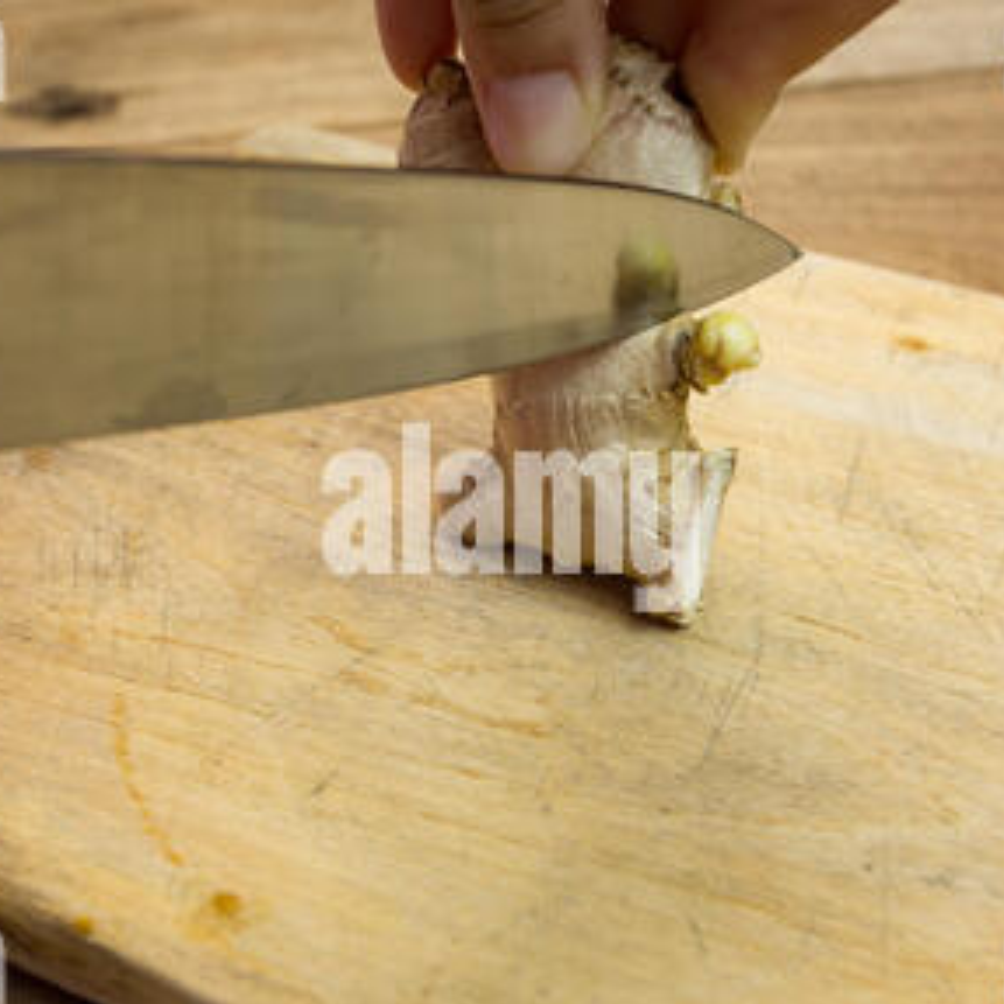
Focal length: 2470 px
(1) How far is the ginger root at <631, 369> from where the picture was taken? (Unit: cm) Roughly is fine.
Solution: Close to 34 cm.
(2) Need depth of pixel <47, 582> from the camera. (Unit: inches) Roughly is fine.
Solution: Depth: 14 in.
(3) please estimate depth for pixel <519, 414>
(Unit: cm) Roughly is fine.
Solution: Approximately 34 cm.
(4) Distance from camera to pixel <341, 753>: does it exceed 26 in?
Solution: Nope.
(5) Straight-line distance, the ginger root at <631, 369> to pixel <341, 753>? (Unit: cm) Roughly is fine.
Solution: Approximately 7 cm.
